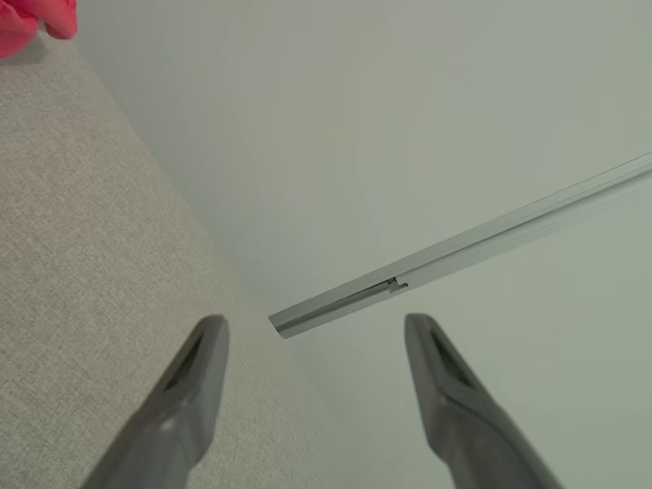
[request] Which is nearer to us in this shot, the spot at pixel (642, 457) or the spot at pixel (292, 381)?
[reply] The spot at pixel (292, 381) is the nearer one.
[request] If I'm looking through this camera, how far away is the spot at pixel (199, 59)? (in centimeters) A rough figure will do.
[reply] I'd say 62 cm.
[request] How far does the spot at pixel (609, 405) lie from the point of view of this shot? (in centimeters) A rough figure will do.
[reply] It's about 92 cm away.
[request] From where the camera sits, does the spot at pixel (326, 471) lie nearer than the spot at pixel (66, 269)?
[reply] no
